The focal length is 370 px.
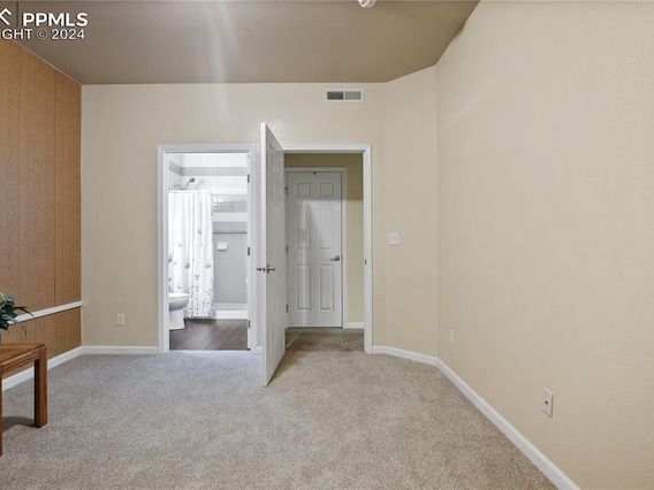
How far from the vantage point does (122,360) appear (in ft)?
10.7

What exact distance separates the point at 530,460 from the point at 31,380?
137 inches

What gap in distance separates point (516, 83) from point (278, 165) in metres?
1.95

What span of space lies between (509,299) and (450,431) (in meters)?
0.80

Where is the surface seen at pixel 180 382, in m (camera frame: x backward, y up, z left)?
(-2.75, -1.05, 1.12)

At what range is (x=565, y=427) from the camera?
1.59 m

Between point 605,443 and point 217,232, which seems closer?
point 605,443

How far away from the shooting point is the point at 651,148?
1.21 metres

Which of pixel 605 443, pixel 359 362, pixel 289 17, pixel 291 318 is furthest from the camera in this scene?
pixel 291 318

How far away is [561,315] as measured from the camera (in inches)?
63.8

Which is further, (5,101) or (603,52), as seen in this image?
(5,101)

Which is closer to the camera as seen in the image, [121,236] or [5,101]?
[5,101]

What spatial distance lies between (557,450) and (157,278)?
3.29 metres

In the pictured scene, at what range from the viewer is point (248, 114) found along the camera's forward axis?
140 inches

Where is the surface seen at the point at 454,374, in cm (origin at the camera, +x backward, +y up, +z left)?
(-281, -98, -96)

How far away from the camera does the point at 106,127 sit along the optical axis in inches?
137

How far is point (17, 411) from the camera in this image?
2226mm

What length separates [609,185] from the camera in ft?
4.47

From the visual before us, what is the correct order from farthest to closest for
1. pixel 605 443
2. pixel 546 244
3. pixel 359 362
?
pixel 359 362
pixel 546 244
pixel 605 443

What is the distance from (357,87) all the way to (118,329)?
3.31m

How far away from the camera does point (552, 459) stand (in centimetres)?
167

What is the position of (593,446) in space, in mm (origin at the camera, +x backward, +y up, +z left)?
(-1442, -773, -1016)

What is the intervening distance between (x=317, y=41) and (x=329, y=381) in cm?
259
